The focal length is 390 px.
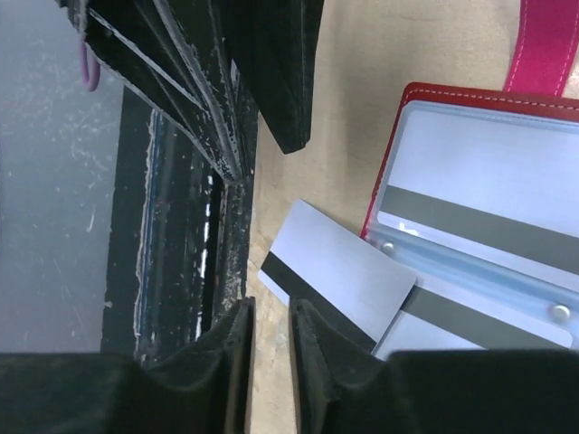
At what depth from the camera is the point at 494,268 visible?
6.15 inches

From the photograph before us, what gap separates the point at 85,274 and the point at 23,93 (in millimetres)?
259

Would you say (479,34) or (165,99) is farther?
(479,34)

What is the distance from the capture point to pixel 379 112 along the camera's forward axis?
0.202 meters

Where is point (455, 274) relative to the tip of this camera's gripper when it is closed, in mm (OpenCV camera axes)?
(75, -4, 17)

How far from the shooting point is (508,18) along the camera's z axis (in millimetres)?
171

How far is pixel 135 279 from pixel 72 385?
0.290m

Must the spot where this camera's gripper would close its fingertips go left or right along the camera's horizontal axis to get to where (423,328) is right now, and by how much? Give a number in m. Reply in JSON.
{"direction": "right", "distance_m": 0.064}

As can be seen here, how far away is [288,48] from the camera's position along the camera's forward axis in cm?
14.5

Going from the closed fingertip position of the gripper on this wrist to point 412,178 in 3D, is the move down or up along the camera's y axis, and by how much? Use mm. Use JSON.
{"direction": "up", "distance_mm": 46}

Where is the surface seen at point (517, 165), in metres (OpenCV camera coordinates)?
(0.089, -0.020, 0.155)

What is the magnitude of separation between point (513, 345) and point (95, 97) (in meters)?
0.368

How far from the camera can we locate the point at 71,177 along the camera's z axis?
14.49 inches

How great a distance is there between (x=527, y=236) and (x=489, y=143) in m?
0.040

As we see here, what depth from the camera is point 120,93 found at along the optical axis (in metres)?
0.328

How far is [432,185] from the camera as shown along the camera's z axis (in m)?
0.174

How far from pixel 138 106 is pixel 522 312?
293 mm

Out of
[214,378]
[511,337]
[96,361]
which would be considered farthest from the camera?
[511,337]

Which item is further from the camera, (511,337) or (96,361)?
(511,337)

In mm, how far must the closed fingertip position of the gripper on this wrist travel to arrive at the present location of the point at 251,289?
99

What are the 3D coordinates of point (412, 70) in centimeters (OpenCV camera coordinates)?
(6.0, -7.1, 19.4)

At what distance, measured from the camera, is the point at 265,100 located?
0.519 ft

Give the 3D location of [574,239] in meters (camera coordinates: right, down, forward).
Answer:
(0.102, 0.008, 0.141)

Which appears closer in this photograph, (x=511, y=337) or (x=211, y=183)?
(x=511, y=337)

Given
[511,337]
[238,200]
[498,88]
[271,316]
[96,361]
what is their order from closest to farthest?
[96,361] < [511,337] < [498,88] < [271,316] < [238,200]

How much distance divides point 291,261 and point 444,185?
91 millimetres

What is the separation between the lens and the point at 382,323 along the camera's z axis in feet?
0.592
